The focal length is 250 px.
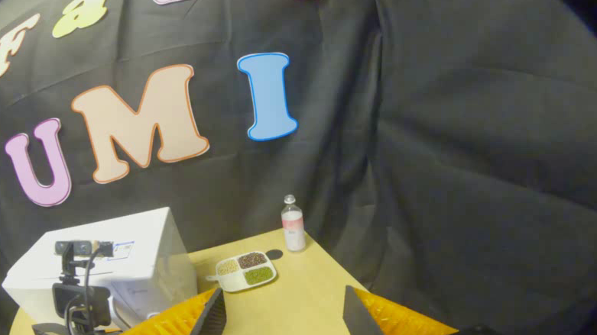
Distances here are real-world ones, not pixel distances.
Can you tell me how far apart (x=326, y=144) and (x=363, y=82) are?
0.29m

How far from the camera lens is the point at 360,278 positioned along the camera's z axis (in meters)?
1.00

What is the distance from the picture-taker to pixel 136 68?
0.51m

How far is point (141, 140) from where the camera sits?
0.56m

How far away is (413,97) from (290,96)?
0.39m

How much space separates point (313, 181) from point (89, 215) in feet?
2.49

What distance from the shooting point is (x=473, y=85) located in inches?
19.48

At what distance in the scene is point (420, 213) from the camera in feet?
2.44

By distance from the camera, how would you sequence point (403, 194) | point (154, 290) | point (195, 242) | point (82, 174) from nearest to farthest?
point (154, 290) < point (82, 174) < point (195, 242) < point (403, 194)

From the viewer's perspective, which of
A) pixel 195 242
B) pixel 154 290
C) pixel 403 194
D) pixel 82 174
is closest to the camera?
pixel 154 290

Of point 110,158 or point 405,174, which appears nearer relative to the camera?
point 110,158

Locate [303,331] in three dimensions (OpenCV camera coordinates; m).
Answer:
(0.017, 0.374, 0.388)

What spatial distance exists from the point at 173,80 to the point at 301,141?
0.44m

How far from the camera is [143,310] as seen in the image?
0.27 meters

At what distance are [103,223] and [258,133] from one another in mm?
516

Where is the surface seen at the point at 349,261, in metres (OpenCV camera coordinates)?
(0.230, 0.456, 0.969)

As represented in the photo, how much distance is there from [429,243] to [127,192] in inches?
39.13

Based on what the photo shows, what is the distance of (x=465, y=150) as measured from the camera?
0.57m

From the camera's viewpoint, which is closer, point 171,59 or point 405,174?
point 171,59

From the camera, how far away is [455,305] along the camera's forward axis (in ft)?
2.03

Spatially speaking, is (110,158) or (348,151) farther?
(348,151)

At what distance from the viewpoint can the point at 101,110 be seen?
488 millimetres

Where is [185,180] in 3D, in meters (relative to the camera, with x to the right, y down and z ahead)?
(-0.325, 0.037, 0.648)
